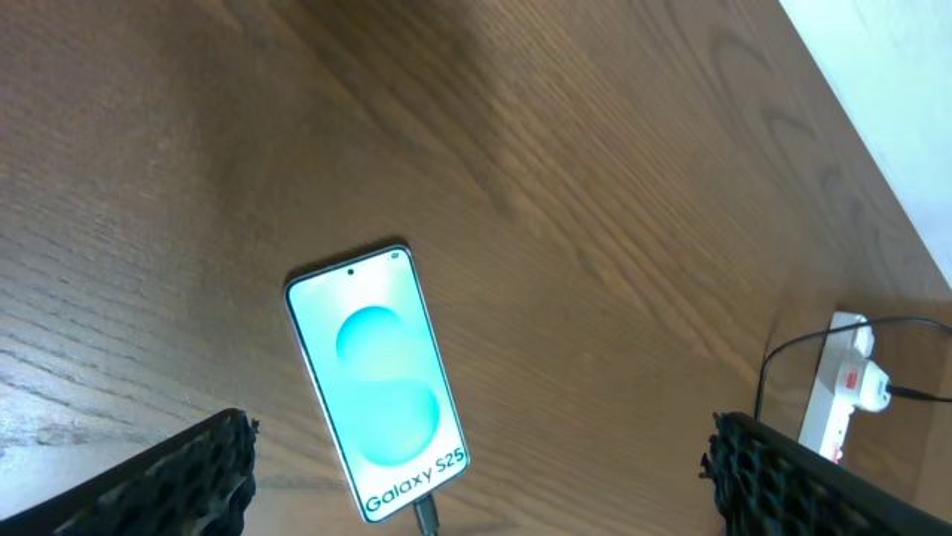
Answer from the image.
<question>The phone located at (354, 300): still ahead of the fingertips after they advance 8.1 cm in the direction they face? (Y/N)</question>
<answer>Y</answer>
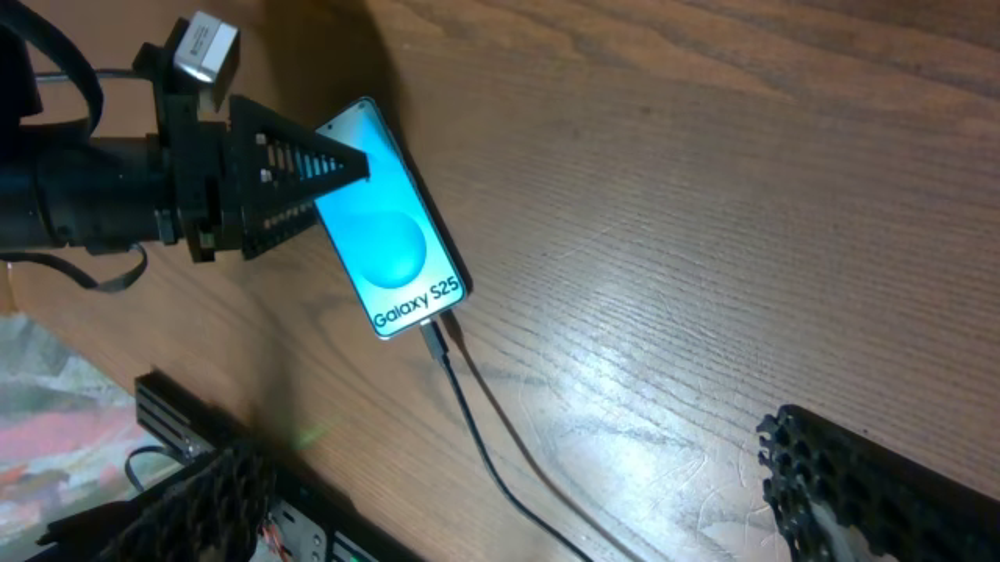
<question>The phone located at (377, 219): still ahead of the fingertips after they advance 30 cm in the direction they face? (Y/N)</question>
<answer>N</answer>
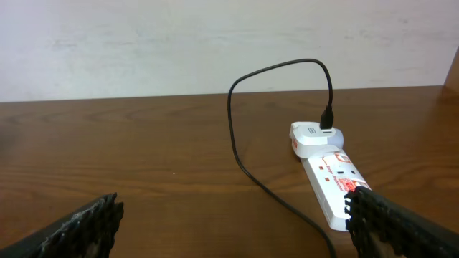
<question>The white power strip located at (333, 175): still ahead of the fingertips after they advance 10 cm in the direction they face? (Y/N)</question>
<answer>Y</answer>
